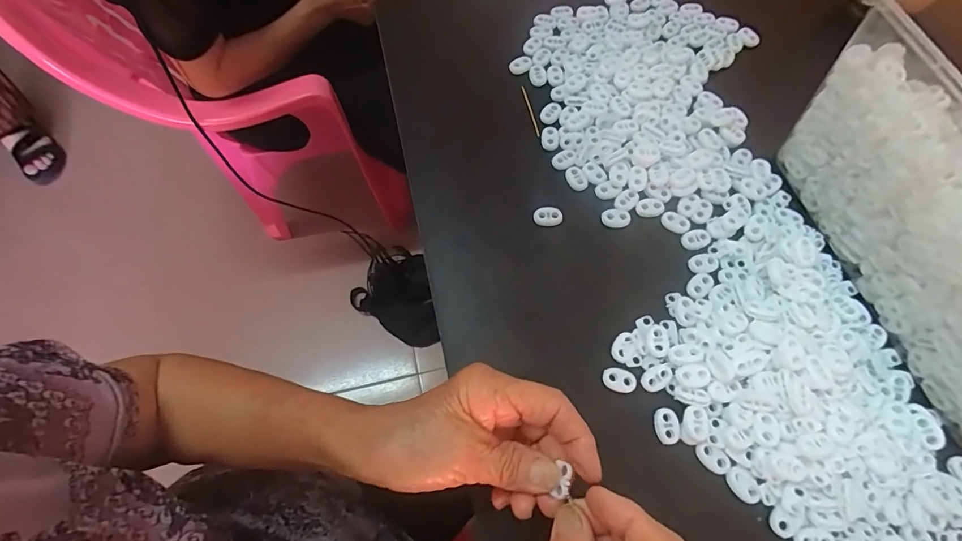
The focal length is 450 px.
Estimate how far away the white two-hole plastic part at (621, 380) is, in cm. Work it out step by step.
Opposite edges: (602, 380), (637, 380)
True span ≈ 2.4 cm
Apparent span = 637 - 602 = 35 px
Distance = focal length * true span / apparent span = 450 * 2.4 / 35 = 30.9 cm
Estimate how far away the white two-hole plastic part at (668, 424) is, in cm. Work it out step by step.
Opposite edges: (666, 407), (666, 445)
True span ≈ 2.5 cm
Apparent span = 445 - 407 = 38 px
Distance = focal length * true span / apparent span = 450 * 2.5 / 38 = 29.6 cm
